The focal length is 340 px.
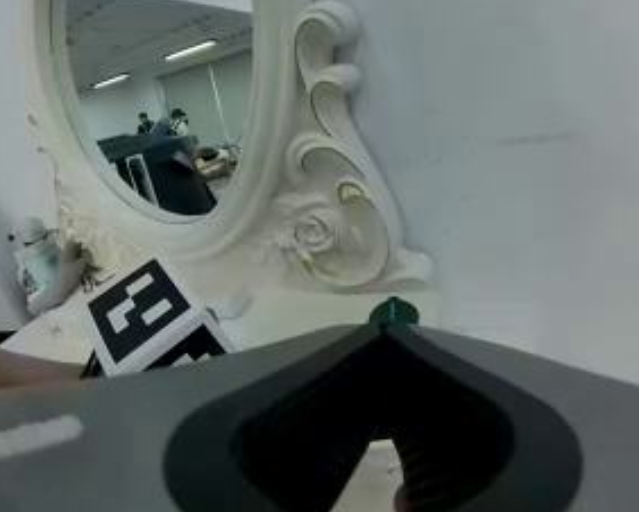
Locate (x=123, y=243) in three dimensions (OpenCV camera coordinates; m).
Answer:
(-0.343, -0.009, 0.587)

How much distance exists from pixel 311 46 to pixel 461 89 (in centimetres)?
15.6

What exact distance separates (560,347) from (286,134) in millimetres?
449

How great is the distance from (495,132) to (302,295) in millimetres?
311

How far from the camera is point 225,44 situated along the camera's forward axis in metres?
4.480

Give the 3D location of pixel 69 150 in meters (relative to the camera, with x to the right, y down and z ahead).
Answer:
(-0.449, -0.157, 0.537)

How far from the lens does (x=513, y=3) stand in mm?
223

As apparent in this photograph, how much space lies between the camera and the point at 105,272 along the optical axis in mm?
655

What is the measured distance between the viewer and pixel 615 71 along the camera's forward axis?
0.218 metres

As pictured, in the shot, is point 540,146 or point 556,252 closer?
point 540,146

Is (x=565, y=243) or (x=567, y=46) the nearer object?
(x=567, y=46)

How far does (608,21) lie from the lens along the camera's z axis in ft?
0.643

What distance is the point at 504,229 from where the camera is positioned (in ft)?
1.159

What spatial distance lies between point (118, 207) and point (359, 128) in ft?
1.429

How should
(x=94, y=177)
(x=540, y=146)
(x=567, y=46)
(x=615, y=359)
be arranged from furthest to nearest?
(x=94, y=177) → (x=615, y=359) → (x=540, y=146) → (x=567, y=46)

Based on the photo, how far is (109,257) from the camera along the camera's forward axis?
627 millimetres

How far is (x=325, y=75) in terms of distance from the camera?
0.301 m
